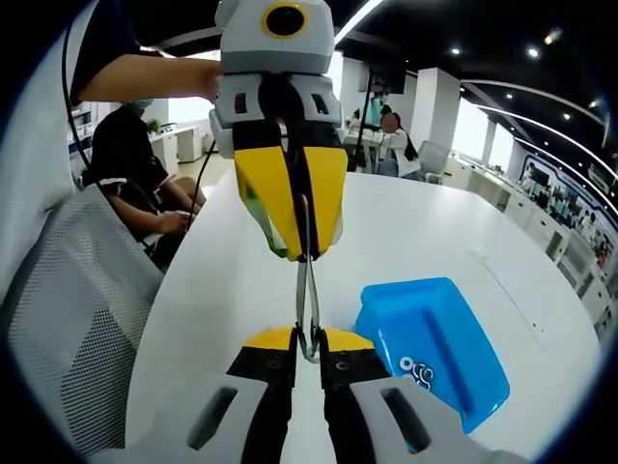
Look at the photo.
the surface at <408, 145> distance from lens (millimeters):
1880
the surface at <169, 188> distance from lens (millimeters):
719
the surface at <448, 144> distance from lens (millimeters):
3250
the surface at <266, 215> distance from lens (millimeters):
81
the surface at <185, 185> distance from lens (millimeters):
805
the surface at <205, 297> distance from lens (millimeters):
211
